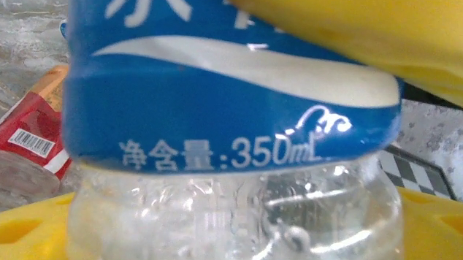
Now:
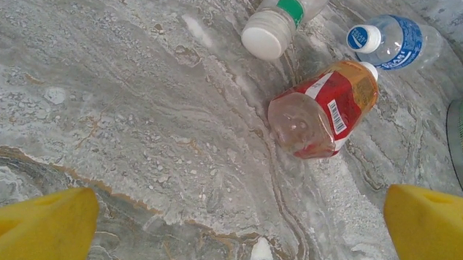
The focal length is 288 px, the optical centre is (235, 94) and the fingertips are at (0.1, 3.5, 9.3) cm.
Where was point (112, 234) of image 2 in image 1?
out of view
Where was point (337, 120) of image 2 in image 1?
[38, 145]
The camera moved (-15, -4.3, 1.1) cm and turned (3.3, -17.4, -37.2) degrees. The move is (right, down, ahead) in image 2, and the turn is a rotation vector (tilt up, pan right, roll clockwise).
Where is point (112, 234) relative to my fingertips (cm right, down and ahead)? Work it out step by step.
Same point in image 1: out of view, so can't triangulate
Estimated depth: about 16.3 cm
Right of the camera: about -7.1 cm
Down from the camera: about 8.0 cm
From the fingertips = (right, down, depth) - fingertips = (-7.1, 8.0, 16.3) - (0.1, 3.5, 9.3) = (-7.2, 4.5, 7.0) cm
Between the fingers? no
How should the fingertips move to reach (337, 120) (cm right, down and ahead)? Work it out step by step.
Same point in image 1: (38, 145)
Lens distortion: small
Corrected for the turn = (38, 145) rotated by (-3.3, 17.4, 37.2) degrees = (145, 66)
Disparity in x = 145 - 337 = -192 px
Pixels from centre = 145 - 235 = -90 px
Depth = (focal length * move right - pixels from centre * move ahead) / disparity = (288 * (-15) - (-90) * 1.1) / (-192) = (-4320 - (-99)) / (-192) = -4221 / (-192) = 22.0 cm
Right of the camera = (x - centre x) * depth / focal length = (337 - 235) * 22.0 / 288 = 7.8 cm
Down from the camera = (y - centre y) * depth / focal length = (120 - 94) * 22.0 / 288 = 2.0 cm
From the fingertips = (right, down, depth) - fingertips = (7.8, 2.0, 22.0) - (0.1, 3.5, 9.3) = (7.7, -1.5, 12.7) cm
Between the fingers? no
